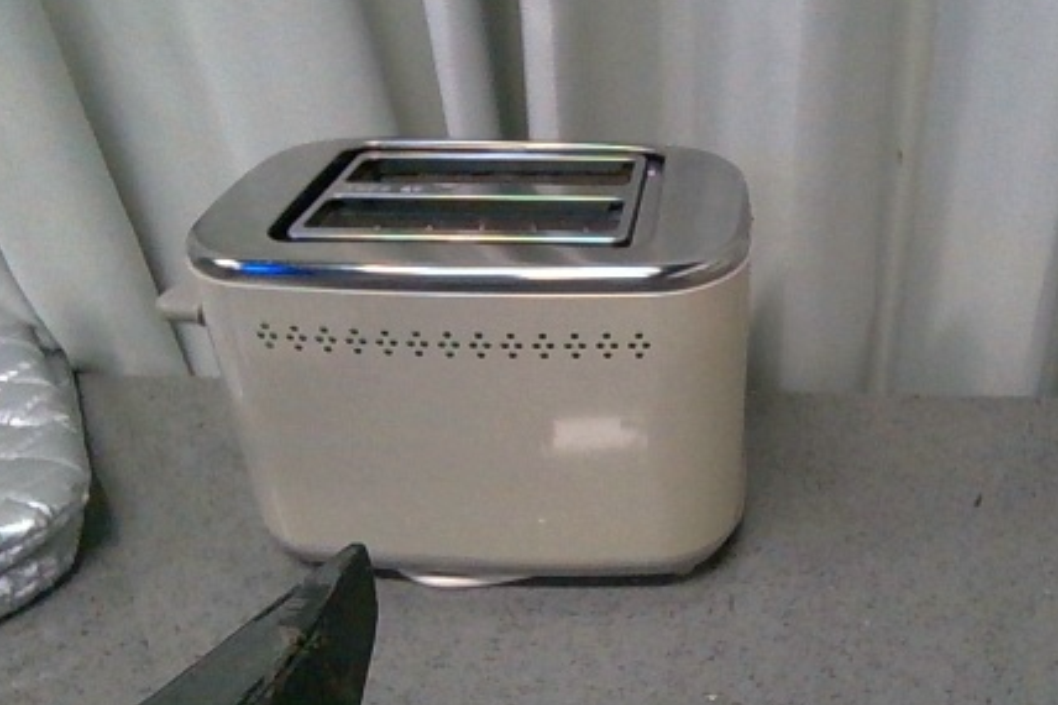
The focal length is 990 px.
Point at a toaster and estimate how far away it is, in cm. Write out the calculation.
Pixel: (483, 340)
Endpoints: (215, 355), (746, 367)
Size in the image = √((746 − 215)² + (367 − 355)²) = 531 px
True size ≈ 23.9 cm
Depth = focal length × true size ÷ size in the image = 990 × 23.9 ÷ 531 = 44.6 cm
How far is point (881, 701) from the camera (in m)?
0.435
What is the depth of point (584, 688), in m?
0.442
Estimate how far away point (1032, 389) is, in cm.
66.0
